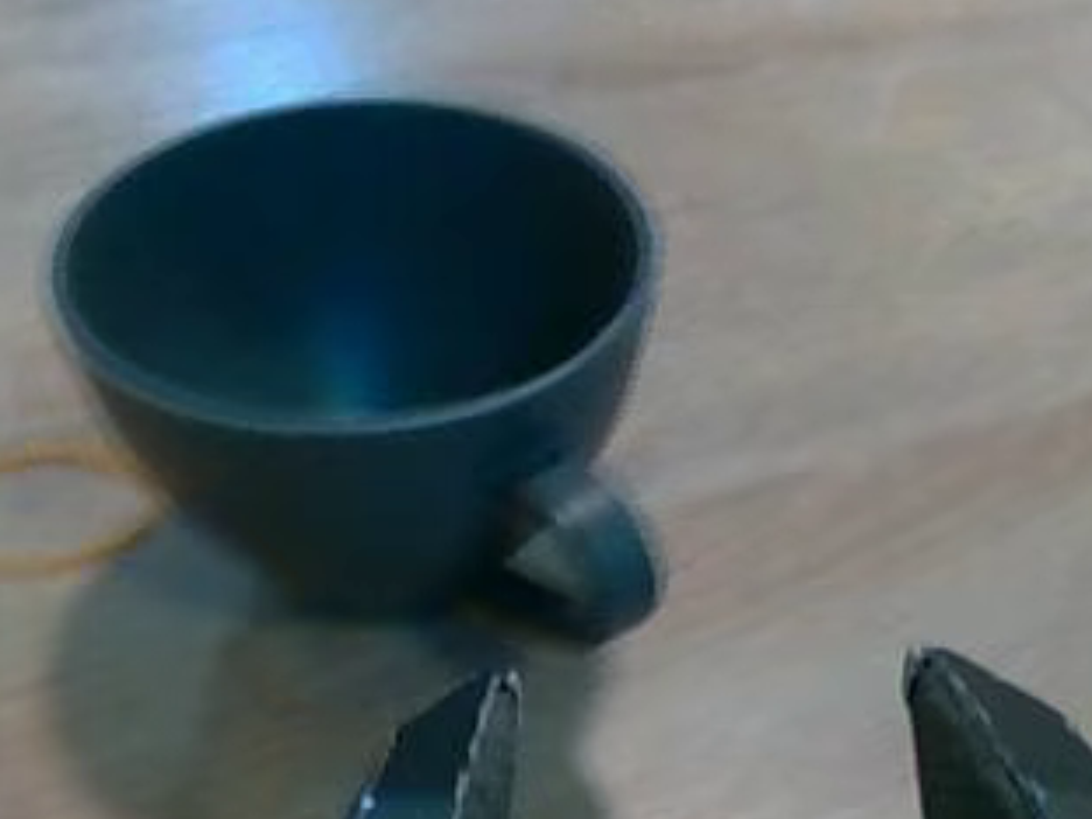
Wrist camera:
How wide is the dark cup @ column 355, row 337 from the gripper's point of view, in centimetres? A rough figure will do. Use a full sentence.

Edge to edge, the dark cup @ column 355, row 337 spans 8 centimetres.

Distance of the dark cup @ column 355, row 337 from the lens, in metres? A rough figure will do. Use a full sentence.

Measured from the camera, the dark cup @ column 355, row 337 is 0.27 metres away.

